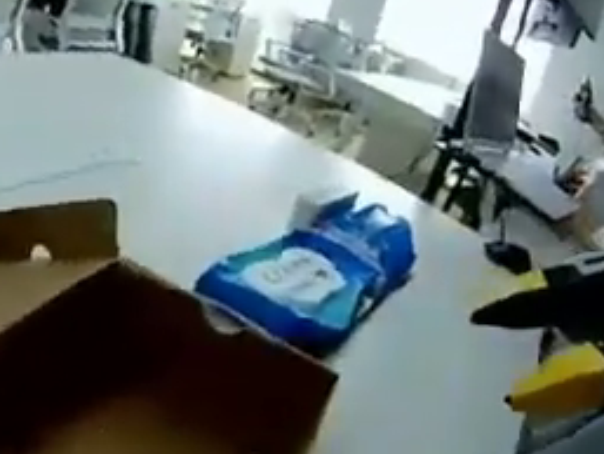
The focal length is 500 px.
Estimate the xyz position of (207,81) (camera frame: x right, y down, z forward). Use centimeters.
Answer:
(-82.9, -136.8, 447.1)

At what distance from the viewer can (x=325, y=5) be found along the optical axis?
4.762 meters

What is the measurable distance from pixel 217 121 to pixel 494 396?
680mm

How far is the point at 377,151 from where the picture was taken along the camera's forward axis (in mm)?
2606

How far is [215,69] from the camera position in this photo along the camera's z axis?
4.668 meters

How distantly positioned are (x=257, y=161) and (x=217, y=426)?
53.6cm

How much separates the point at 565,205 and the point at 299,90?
127.47 inches

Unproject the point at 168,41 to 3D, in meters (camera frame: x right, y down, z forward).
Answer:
(-1.045, -1.570, 3.864)

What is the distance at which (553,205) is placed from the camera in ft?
3.049

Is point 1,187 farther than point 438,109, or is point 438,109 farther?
point 438,109

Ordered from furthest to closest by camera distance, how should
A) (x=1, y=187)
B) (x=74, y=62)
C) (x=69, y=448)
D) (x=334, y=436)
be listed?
(x=74, y=62) > (x=1, y=187) > (x=334, y=436) > (x=69, y=448)

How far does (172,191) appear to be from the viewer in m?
0.592

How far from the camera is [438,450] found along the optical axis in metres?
0.371

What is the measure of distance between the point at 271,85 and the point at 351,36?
85.8 centimetres

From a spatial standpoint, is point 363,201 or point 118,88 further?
point 118,88

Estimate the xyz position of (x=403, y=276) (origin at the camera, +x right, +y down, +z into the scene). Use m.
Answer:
(0.124, 0.057, 0.593)

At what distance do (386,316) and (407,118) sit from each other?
1.980 meters

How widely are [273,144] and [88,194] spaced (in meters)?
0.438

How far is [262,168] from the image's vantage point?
76.6 cm

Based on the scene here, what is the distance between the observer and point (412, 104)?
235.5cm

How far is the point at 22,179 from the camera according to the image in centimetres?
49.0

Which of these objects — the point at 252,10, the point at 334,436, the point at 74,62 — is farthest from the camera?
the point at 252,10

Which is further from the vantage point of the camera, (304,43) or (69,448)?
(304,43)
